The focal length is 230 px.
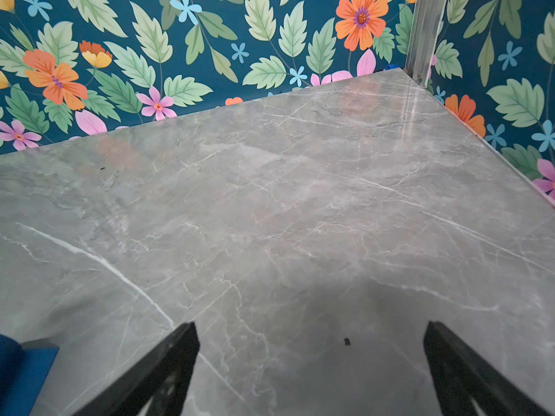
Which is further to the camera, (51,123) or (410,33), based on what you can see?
(51,123)

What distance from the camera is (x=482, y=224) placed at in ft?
0.57

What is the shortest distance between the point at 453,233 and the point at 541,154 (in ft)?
0.58

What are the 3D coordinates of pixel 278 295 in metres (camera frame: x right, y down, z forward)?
(0.003, 0.063, 0.184)

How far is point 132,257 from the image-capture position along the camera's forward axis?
24.3cm

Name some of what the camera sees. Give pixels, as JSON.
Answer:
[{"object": "stand", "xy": [0, 367]}]

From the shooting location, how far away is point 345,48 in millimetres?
370

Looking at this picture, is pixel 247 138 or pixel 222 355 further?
pixel 247 138

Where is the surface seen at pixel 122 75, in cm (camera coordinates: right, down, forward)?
(-23.6, -19.4, 39.3)

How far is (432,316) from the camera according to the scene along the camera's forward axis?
0.485 ft

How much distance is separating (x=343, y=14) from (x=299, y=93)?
0.414 ft

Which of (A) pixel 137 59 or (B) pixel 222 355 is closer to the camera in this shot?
(B) pixel 222 355

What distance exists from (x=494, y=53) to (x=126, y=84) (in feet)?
1.75

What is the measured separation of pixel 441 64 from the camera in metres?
0.34

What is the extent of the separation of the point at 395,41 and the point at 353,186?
0.992ft

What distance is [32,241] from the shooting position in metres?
0.29

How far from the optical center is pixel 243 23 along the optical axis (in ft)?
1.15

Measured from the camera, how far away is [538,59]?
0.21 meters
